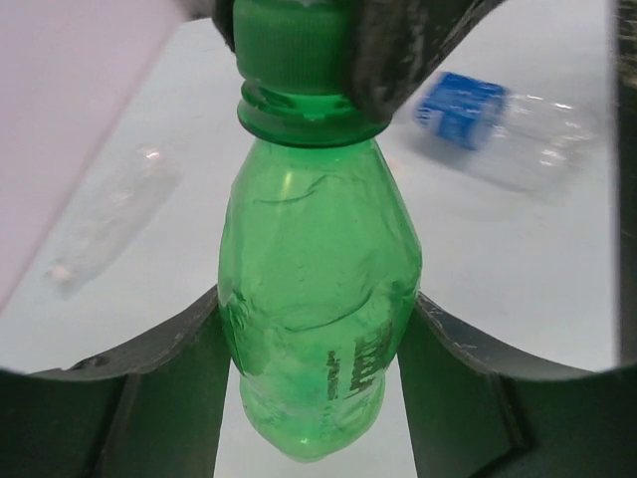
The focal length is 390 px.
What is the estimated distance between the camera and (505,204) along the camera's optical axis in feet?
1.186

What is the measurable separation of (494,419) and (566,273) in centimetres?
30.6

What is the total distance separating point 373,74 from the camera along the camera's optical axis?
7.0cm

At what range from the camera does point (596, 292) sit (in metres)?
0.303

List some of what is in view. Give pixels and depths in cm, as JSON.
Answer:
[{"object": "translucent green bottle", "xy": [318, 299], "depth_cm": 9.1}]

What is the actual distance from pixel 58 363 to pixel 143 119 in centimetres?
39.2

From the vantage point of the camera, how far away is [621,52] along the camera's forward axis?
1.315ft

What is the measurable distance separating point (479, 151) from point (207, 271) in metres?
0.320

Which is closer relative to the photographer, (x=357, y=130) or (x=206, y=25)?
(x=357, y=130)

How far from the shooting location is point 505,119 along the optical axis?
400 mm

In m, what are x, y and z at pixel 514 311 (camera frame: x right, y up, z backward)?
(0.157, -0.057, -0.317)

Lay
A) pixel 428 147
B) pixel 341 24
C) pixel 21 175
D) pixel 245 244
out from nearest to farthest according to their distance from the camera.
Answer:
pixel 341 24, pixel 245 244, pixel 428 147, pixel 21 175

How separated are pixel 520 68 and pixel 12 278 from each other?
0.714m

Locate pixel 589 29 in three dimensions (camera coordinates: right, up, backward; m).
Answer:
(0.294, 0.233, -0.422)

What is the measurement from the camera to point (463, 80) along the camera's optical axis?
1.239 ft

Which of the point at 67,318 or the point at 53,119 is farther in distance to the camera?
the point at 53,119

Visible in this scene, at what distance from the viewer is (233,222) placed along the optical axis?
3.72 inches

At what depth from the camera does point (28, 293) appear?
1.745 feet
